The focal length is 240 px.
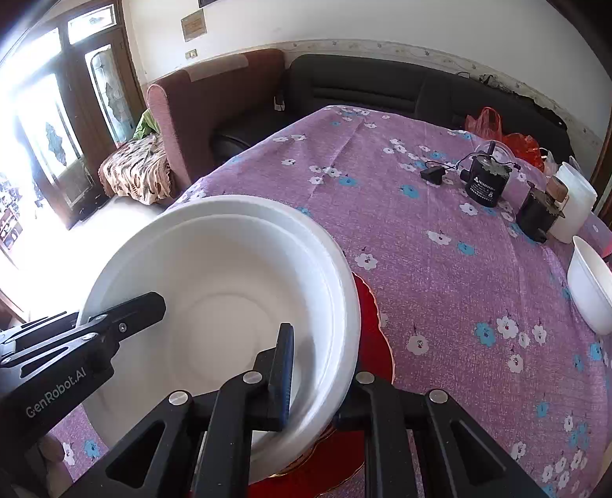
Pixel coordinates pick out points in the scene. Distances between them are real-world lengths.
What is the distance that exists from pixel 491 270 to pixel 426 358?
5.06 inches

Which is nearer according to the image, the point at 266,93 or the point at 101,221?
the point at 266,93

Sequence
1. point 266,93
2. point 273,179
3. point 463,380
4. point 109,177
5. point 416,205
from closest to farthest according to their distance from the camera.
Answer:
point 463,380 → point 416,205 → point 273,179 → point 266,93 → point 109,177

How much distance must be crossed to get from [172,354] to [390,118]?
0.58 m

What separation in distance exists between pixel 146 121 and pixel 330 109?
2.29 m

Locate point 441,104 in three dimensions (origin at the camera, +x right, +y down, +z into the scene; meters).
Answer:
(0.700, -0.767, 0.945)

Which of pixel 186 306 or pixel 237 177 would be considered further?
pixel 237 177

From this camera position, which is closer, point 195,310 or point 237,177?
point 195,310

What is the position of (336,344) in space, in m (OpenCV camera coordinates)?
(0.011, 0.033, 0.078)

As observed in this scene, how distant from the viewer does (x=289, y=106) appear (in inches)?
52.33

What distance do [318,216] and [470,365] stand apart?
209mm

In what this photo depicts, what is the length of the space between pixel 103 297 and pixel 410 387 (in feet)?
0.71

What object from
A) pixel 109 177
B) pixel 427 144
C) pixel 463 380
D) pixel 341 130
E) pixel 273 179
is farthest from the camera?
pixel 109 177

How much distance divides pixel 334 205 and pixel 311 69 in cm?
140.4

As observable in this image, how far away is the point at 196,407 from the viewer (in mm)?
61

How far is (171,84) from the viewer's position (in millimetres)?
805

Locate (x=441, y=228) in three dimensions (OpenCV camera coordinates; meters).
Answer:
(0.153, -0.026, 0.243)

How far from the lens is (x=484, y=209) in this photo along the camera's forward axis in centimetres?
26.5

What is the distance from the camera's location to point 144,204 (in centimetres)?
171.3

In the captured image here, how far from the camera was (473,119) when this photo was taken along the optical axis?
2.450 feet

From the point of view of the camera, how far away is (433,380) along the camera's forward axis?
5.55 inches

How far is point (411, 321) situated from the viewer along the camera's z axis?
176mm

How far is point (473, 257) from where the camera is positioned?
21.2 centimetres
